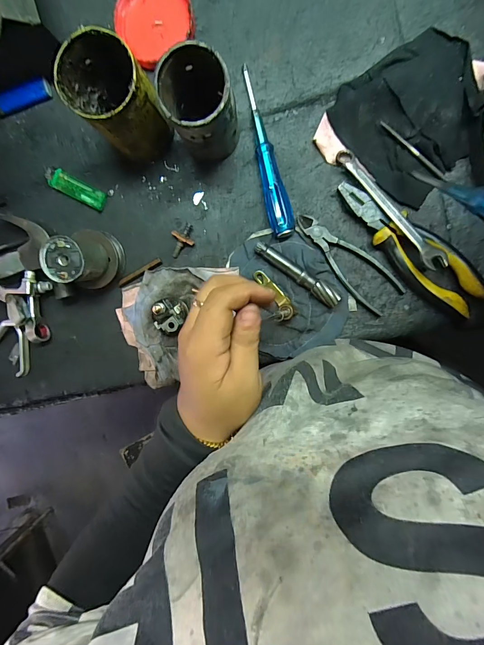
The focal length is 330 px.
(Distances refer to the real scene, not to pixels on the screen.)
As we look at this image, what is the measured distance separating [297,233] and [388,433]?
272 mm

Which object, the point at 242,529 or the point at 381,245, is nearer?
the point at 242,529

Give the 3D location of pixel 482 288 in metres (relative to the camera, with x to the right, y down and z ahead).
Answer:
(0.262, -0.037, 0.357)

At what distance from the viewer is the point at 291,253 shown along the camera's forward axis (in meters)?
0.398

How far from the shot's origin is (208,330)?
0.204 m

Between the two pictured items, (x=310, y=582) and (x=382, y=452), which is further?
(x=382, y=452)

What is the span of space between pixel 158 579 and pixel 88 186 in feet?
1.379

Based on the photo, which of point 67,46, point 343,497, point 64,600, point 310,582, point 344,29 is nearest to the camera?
point 310,582

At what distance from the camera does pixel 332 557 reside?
13.4 cm

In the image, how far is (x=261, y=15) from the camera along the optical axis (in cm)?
37.5

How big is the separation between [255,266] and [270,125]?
6.54 inches

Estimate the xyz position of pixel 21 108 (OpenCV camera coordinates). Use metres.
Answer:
(-0.273, -0.265, 0.407)

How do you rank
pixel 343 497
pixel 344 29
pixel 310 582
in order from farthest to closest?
1. pixel 344 29
2. pixel 343 497
3. pixel 310 582

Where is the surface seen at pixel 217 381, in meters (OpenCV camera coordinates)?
(-0.016, 0.039, 0.216)

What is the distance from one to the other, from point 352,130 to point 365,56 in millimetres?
78

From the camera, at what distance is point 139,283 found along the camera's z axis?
43.0 cm

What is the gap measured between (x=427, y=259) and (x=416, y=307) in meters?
0.066

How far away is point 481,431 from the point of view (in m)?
0.168

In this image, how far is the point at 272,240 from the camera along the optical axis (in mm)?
402

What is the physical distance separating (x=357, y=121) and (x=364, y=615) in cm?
42.9

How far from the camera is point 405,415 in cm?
19.7

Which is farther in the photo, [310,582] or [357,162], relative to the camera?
[357,162]

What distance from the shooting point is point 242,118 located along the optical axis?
0.389m
